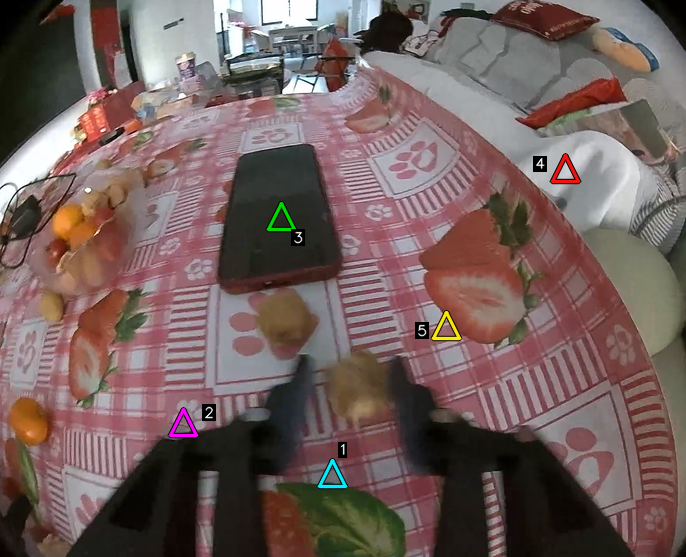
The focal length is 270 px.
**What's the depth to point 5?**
About 0.137 m from the camera.

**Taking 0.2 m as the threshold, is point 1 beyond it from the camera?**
no

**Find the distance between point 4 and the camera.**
About 0.392 m from the camera.

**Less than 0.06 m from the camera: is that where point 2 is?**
no

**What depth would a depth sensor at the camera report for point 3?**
Maybe 0.178 m.

